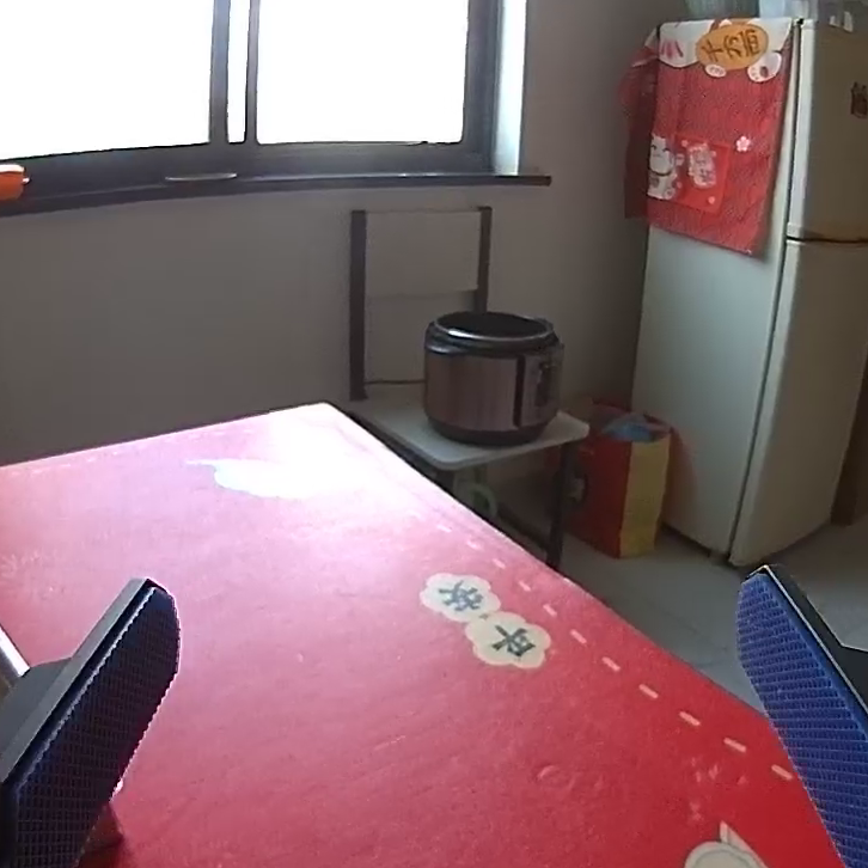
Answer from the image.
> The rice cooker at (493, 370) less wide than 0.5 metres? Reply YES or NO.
YES
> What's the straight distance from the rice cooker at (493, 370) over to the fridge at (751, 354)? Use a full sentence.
Measured in 3D, the distance from the rice cooker at (493, 370) to the fridge at (751, 354) is 0.69 metres.
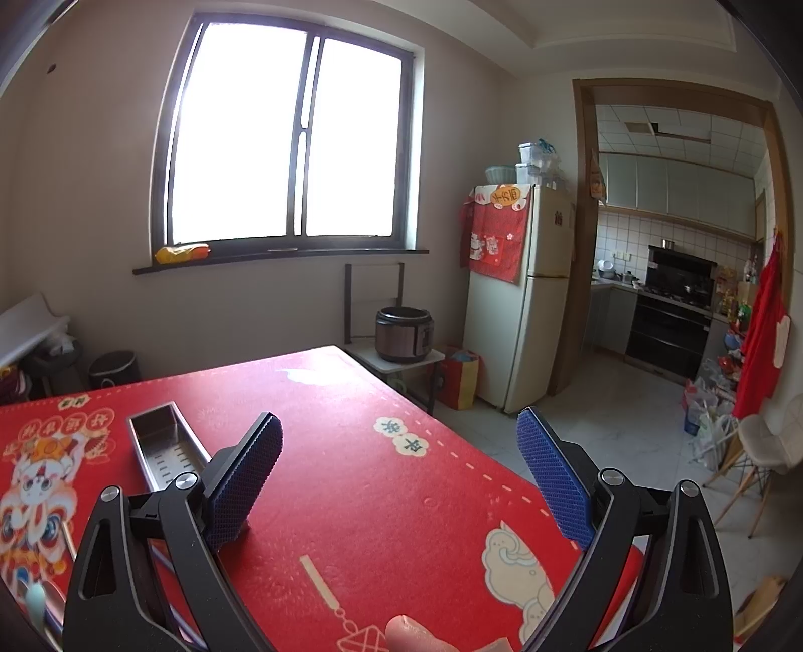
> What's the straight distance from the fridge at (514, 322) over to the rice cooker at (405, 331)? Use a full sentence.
Measured in 3D, the distance from the fridge at (514, 322) to the rice cooker at (405, 331) is 0.69 metres.
